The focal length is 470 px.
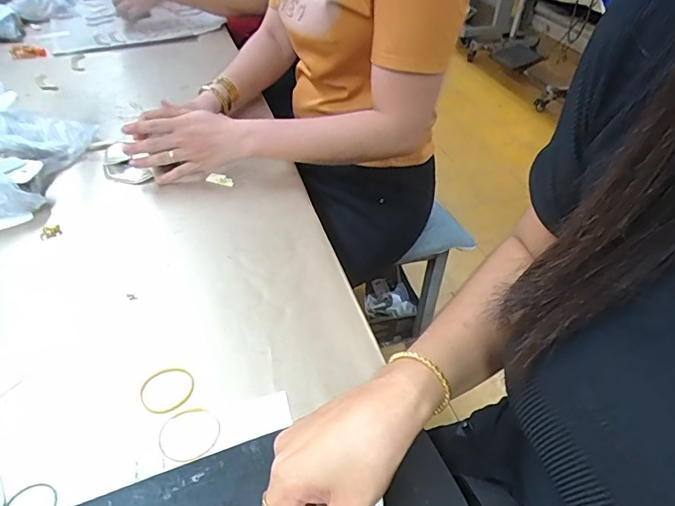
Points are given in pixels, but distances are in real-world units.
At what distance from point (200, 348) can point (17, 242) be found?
11.28 inches

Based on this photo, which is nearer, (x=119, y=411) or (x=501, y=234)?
(x=119, y=411)

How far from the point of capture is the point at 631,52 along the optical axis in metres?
0.214

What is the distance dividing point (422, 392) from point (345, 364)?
157 mm

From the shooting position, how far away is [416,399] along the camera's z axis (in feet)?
0.938

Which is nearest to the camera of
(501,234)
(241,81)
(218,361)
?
(218,361)

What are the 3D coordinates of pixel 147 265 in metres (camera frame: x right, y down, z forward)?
(-0.213, 0.014, 0.524)

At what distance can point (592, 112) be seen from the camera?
240mm

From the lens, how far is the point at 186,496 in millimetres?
322

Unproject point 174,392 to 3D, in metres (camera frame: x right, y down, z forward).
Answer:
(-0.141, 0.120, 0.405)

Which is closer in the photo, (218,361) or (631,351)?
(631,351)

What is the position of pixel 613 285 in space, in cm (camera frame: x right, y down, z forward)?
(11.9, 1.4, 20.2)

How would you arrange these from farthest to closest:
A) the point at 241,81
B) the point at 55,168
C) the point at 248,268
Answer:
the point at 241,81 > the point at 55,168 > the point at 248,268

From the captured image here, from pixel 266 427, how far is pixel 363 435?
14.4cm

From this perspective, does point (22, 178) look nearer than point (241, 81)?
Yes

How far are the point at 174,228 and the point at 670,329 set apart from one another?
508 millimetres

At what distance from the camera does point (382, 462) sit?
0.892ft

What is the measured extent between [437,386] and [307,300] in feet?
0.744

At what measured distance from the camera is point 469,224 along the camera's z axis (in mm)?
1878

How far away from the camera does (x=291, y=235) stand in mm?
571

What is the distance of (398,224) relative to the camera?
791mm

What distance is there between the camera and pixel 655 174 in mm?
175

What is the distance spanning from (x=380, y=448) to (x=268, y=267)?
291 mm
